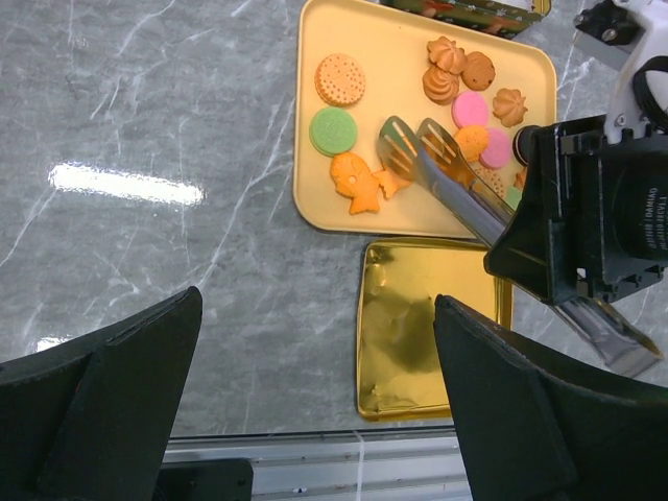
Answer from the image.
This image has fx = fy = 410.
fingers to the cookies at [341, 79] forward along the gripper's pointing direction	11 in.
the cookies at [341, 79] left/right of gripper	Right.
